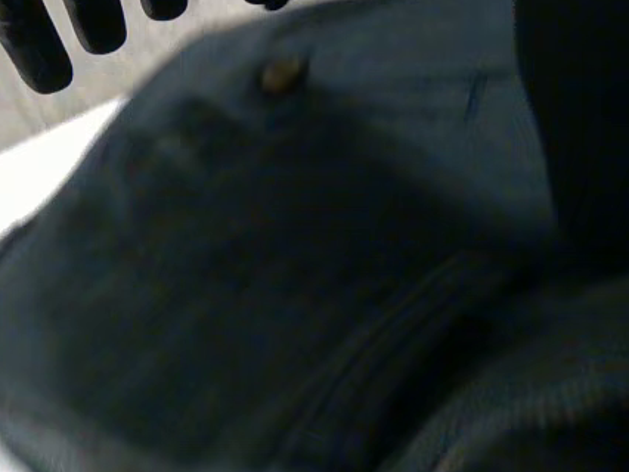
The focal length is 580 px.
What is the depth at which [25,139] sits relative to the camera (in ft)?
1.95

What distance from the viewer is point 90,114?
24.32 inches

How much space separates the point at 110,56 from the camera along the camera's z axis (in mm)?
618

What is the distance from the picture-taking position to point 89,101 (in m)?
0.62

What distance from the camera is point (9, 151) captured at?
58.3cm

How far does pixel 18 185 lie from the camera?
0.46 metres

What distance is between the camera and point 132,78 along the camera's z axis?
2.099 feet

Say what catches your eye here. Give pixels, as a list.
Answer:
- small button (278, 77)
- garment (247, 278)
